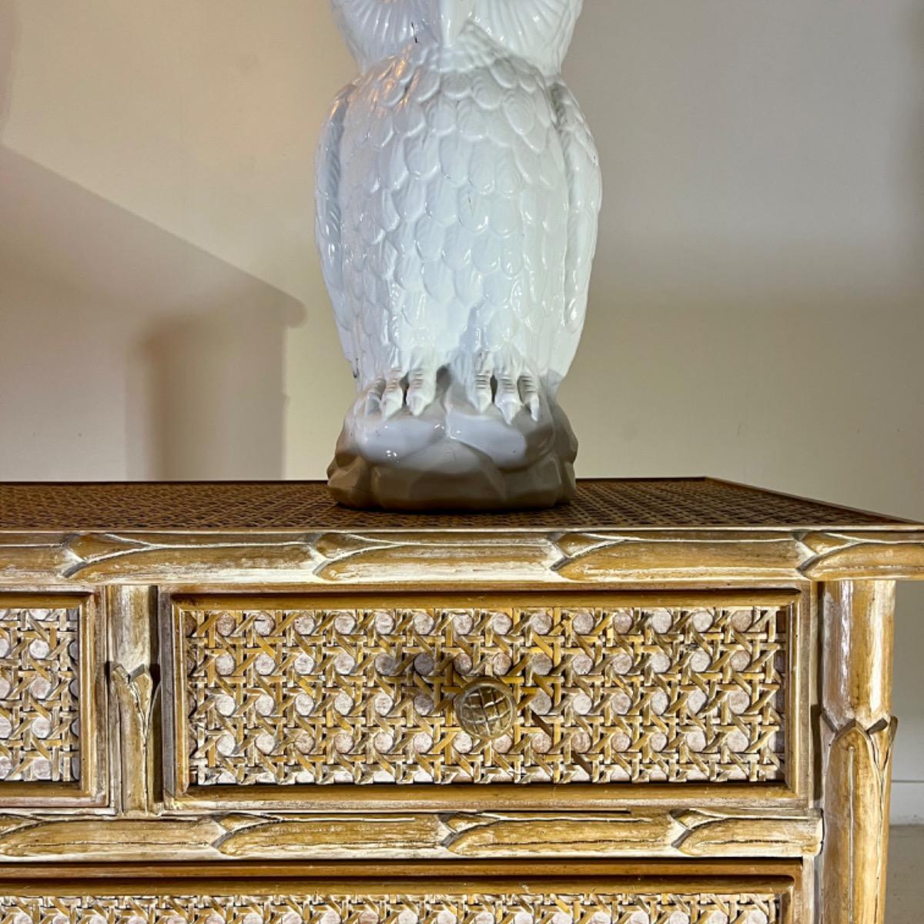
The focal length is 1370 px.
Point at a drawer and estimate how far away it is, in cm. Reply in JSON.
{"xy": [485, 697], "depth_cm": 83.3}
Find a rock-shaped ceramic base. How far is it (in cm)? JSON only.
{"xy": [454, 458], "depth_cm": 93.2}
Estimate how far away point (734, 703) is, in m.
0.852
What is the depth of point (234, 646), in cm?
84.7
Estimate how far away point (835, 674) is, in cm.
83.6
